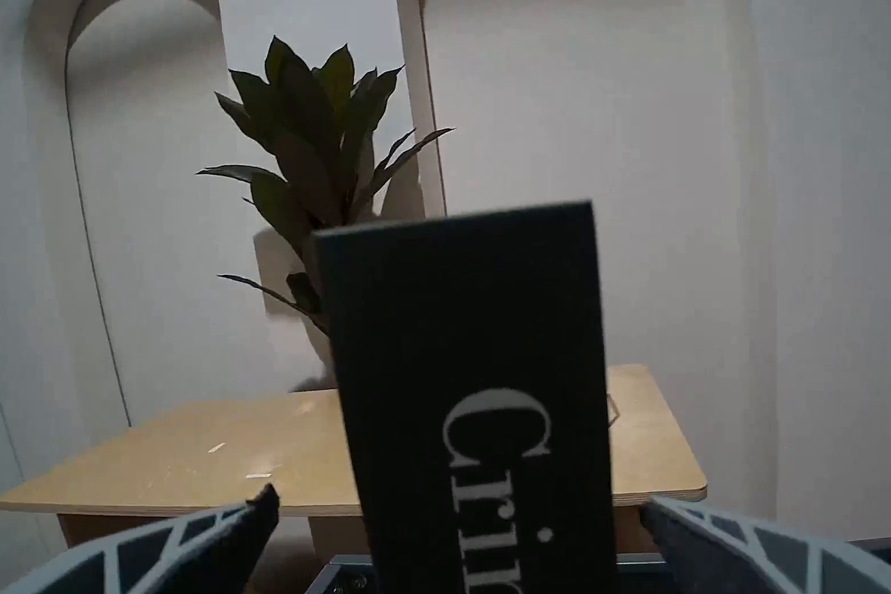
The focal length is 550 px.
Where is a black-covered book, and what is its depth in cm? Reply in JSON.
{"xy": [466, 320], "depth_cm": 7.9}
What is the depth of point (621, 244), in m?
1.448
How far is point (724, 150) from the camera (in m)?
1.337
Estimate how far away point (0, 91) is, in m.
1.518
